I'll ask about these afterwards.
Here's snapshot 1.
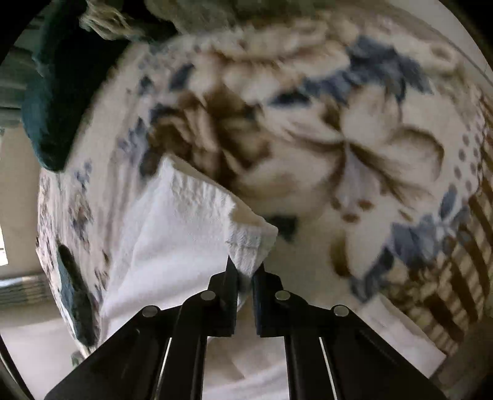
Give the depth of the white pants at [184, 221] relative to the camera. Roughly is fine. approximately 5 inches
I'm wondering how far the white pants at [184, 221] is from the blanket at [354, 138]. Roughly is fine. approximately 5 inches
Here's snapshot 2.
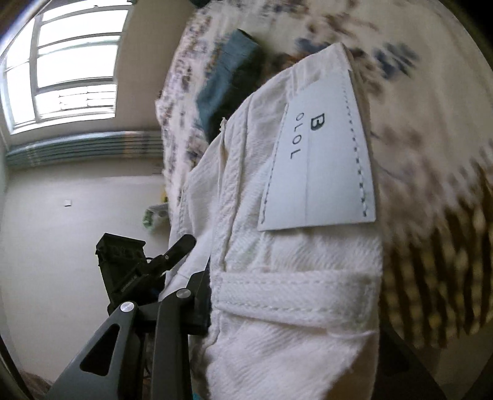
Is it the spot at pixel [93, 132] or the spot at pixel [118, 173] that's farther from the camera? the spot at pixel [118, 173]
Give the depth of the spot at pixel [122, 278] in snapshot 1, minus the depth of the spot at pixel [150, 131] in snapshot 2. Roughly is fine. -65 inches
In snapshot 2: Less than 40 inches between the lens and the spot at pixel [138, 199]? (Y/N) N
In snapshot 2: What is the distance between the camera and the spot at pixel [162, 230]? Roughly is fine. approximately 68 inches
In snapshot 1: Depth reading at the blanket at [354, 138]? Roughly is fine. approximately 4 inches
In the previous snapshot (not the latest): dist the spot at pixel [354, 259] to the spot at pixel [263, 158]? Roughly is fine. approximately 3 inches
